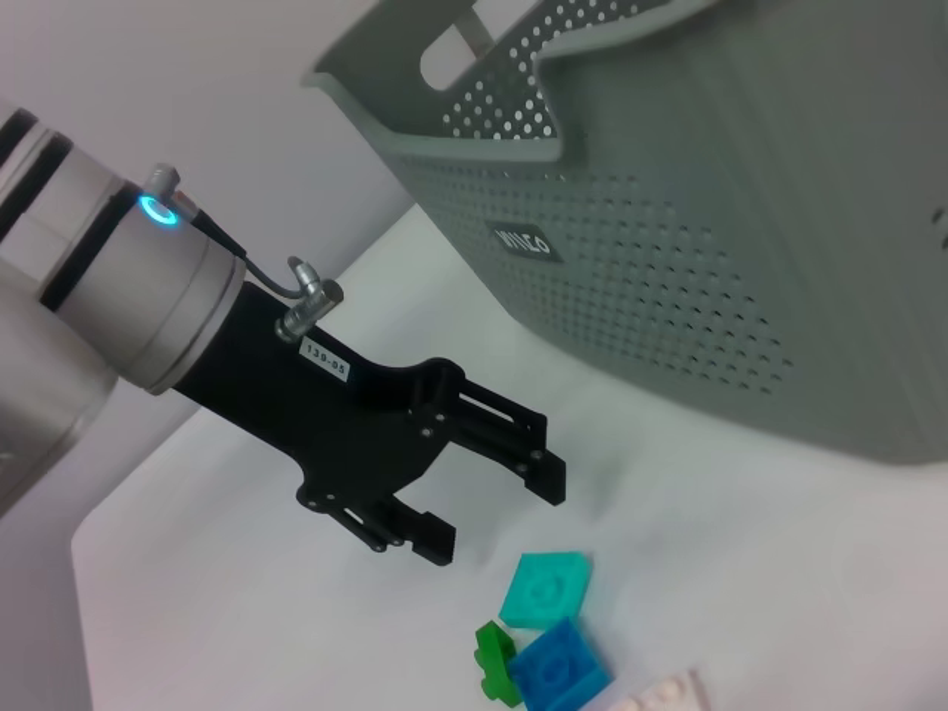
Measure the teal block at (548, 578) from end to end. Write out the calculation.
Actual size ≈ 3.5 cm
Opposite edges: (535, 629), (556, 551)
Size in the image = √((556 - 535)² + (629 - 551)²) = 81 px
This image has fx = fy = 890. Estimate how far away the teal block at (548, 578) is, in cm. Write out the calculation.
Depth = focal length × actual size / size in the image = 890 × 3.5 / 81 = 38.5 cm
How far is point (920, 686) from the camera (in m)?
0.270
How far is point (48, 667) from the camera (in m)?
0.823
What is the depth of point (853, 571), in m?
0.310
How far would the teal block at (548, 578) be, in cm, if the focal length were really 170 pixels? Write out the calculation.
Depth = focal length × actual size / size in the image = 170 × 3.5 / 81 = 7.3 cm
